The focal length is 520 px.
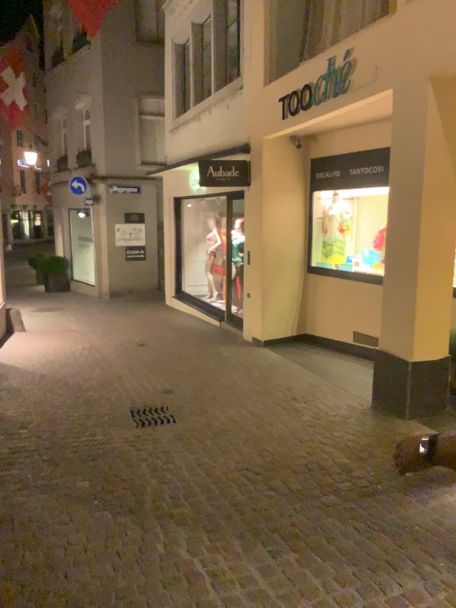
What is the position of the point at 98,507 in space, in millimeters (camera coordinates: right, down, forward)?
(-746, 1170, 3010)

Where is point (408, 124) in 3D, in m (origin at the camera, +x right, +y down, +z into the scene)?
(1.42, -1.41, 4.08)

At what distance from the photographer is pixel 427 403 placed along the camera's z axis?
433 cm

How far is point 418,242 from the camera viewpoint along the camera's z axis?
4055 millimetres

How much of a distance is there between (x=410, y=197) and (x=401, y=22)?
138 cm

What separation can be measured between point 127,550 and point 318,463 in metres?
1.48

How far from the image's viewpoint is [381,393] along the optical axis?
4.54 m

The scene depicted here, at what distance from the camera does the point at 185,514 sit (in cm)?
295

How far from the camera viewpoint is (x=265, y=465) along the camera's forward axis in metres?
3.55

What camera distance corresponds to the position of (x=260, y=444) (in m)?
3.92

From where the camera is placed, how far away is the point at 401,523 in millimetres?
2797

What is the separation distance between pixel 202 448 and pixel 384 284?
2078mm

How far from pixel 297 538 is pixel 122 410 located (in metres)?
2.43

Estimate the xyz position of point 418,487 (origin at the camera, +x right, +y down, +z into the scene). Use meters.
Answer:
(1.15, 1.11, 3.18)

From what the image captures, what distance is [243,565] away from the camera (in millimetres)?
2504

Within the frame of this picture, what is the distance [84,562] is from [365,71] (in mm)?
4256

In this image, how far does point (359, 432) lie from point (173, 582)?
2.16m

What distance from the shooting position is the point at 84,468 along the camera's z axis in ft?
11.6
